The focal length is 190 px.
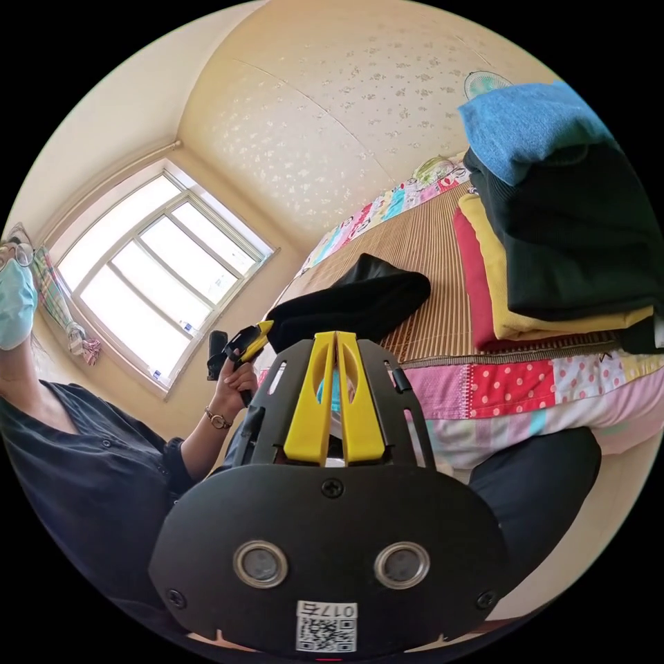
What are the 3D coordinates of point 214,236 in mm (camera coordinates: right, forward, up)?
(-1390, 1921, 1246)

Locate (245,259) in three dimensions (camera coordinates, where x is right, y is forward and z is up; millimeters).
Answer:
(-1034, 2177, 999)

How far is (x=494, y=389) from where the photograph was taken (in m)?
0.192

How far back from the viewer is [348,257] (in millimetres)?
961

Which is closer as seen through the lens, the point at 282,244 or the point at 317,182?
the point at 317,182

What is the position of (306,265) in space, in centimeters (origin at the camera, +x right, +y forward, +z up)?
(-20.9, 168.9, 66.7)

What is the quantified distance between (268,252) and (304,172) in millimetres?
1034

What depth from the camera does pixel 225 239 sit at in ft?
6.604

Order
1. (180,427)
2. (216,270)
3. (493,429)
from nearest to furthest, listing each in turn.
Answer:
(493,429) → (180,427) → (216,270)

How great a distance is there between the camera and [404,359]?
0.325 m

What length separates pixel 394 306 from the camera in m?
0.377

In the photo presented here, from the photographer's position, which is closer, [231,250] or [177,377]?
[177,377]

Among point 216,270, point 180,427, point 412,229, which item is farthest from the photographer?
point 216,270

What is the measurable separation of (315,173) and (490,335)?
82.73 inches

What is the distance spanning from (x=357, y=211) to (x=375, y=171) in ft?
1.507

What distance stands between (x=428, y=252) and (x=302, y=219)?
1996 mm

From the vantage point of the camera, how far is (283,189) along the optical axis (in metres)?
1.754

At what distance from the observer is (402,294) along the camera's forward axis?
379 millimetres

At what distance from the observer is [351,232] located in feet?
4.361

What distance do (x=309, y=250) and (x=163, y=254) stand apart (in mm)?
1754

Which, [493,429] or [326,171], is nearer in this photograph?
[493,429]

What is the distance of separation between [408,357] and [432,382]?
0.067m

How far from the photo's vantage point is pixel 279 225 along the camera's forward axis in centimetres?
217.4
